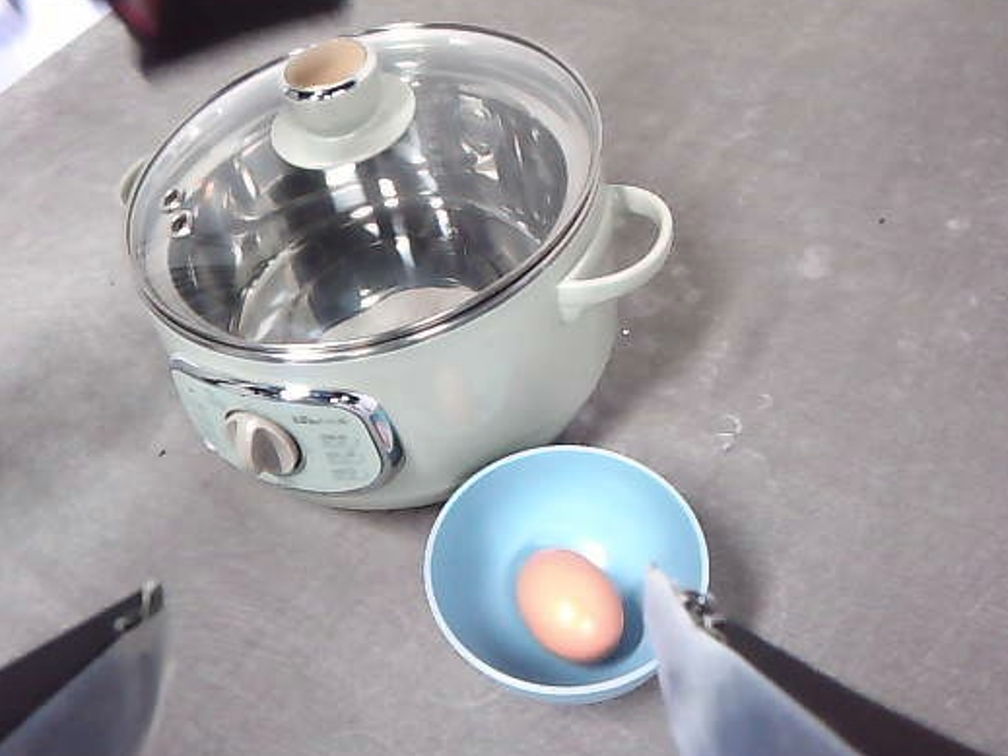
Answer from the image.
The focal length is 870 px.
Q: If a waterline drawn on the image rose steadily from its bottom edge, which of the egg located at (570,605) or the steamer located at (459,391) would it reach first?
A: the egg
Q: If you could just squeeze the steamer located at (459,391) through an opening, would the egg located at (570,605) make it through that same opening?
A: yes
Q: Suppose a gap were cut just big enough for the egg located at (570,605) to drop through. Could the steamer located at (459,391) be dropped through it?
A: no
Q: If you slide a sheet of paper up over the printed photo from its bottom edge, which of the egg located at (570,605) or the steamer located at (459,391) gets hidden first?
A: the egg
